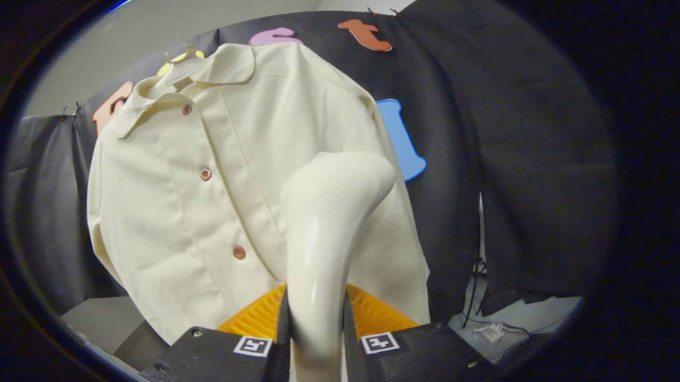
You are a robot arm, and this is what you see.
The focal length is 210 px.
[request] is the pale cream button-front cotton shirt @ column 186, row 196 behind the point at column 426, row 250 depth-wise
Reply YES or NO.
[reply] NO
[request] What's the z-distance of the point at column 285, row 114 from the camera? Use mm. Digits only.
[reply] 202
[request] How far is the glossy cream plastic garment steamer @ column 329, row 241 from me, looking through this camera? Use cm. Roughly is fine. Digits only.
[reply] 11
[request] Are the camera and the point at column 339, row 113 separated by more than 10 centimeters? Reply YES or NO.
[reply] YES
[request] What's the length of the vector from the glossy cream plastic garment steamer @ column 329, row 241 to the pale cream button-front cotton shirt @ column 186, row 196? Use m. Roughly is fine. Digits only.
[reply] 0.16
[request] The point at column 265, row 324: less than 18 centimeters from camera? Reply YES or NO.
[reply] YES
